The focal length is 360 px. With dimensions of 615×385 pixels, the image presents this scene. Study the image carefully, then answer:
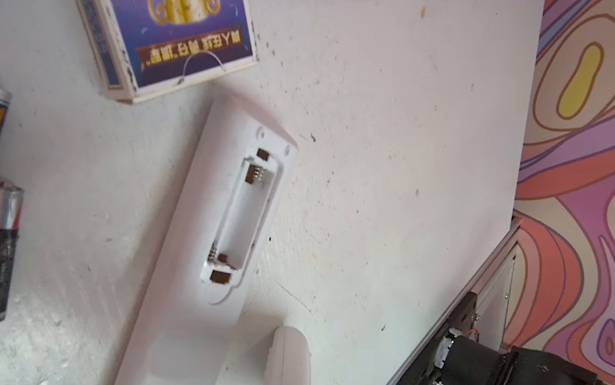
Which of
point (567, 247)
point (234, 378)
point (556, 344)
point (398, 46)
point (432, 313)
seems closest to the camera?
point (234, 378)

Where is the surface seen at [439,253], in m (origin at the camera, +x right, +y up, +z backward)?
(0.143, -0.065, -0.408)

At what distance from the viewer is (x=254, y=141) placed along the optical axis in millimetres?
156

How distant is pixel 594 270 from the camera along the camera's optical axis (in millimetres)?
613

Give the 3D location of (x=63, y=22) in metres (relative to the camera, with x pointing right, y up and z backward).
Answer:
(-0.082, 0.052, -0.116)

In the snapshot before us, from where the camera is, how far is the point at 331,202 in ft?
0.804

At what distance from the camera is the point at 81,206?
128mm

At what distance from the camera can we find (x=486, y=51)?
0.390 metres

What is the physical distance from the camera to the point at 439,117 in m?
0.340

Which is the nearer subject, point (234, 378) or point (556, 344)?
point (234, 378)

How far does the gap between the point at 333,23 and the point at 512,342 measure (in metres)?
0.765

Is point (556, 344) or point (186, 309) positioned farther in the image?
point (556, 344)

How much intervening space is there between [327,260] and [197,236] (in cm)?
12.5

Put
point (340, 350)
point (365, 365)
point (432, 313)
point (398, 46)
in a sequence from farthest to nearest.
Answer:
1. point (432, 313)
2. point (365, 365)
3. point (340, 350)
4. point (398, 46)

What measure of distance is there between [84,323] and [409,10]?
0.271 m

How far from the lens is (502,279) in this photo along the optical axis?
63.3 centimetres

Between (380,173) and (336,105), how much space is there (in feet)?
0.248

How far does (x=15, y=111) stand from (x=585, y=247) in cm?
73.9

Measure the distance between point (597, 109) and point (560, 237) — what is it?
19.6 cm

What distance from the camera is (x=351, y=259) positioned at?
0.277m

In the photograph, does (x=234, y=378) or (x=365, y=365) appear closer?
(x=234, y=378)

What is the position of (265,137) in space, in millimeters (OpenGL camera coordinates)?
(-19, 22, -159)

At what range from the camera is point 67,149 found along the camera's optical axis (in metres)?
0.122
